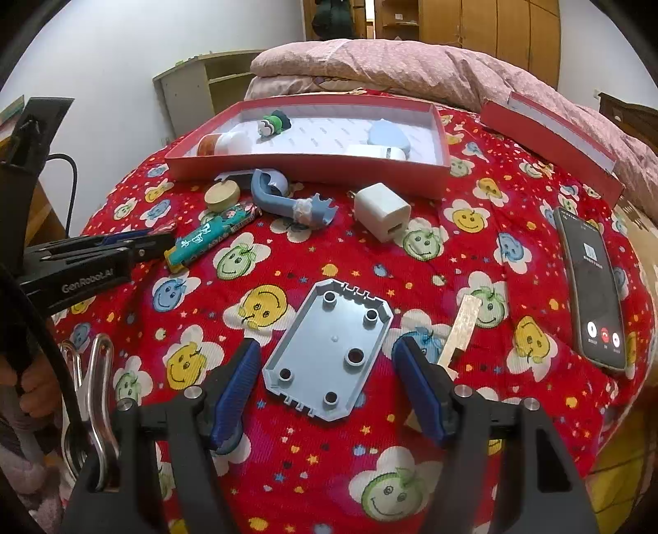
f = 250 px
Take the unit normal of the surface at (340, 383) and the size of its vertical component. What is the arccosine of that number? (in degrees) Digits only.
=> 3
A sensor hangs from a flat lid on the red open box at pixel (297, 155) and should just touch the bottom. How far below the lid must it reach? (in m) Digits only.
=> 0.029
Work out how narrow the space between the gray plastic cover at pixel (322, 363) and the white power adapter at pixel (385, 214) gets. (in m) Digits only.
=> 0.040
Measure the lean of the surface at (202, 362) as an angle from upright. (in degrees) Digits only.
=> 90
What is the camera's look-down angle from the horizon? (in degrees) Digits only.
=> 53
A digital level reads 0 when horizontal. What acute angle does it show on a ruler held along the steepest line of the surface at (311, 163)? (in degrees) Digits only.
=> 82
